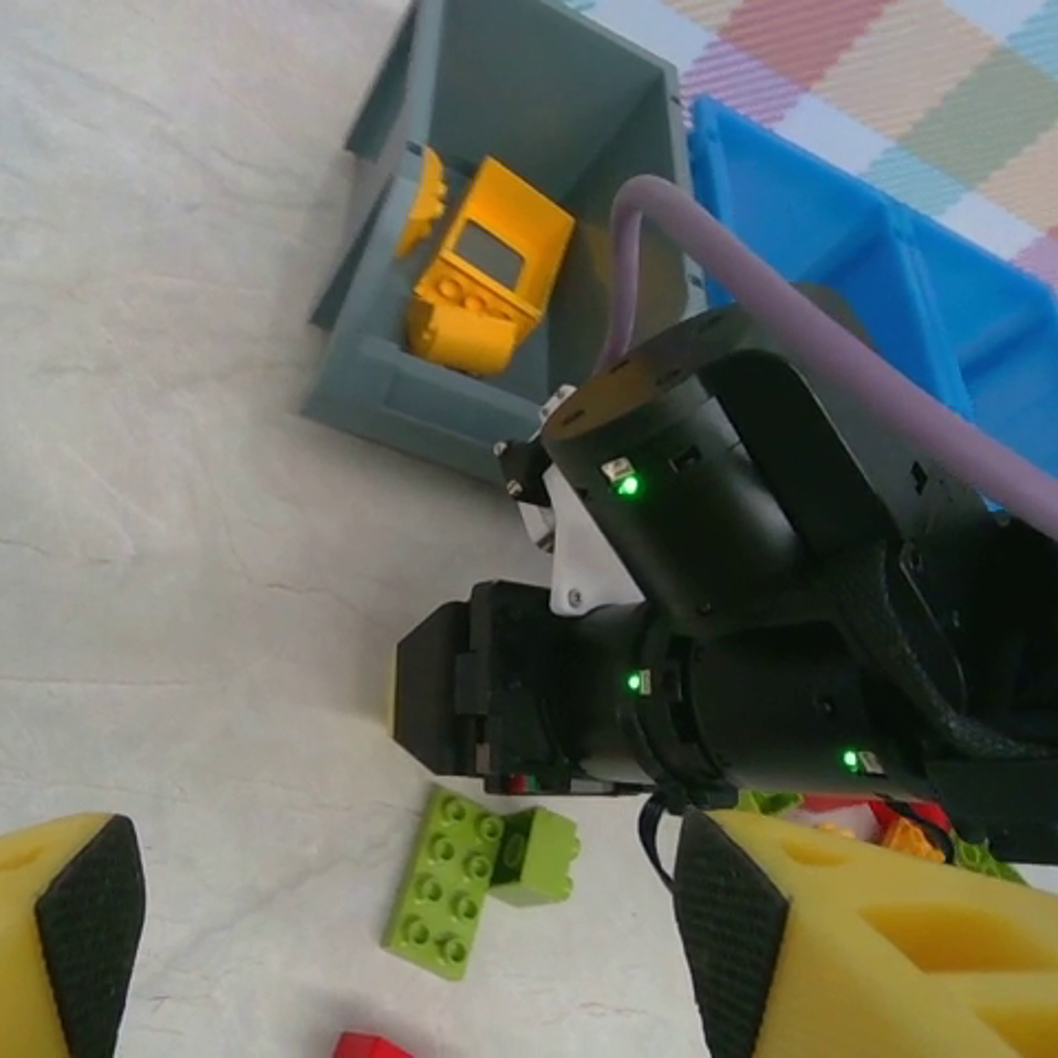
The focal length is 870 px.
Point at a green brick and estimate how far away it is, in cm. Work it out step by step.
Location: (430, 931)
Endpoints: (420, 965), (476, 802)
Size in the image = √((476 − 420)² + (965 − 802)²) = 172 px
Real size ≈ 6.4 cm
Distance from the camera = focal length × real size / size in the image = 870 × 6.4 / 172 = 32.4 cm
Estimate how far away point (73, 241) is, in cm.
39.8
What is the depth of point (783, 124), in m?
0.662
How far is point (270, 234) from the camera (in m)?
0.453
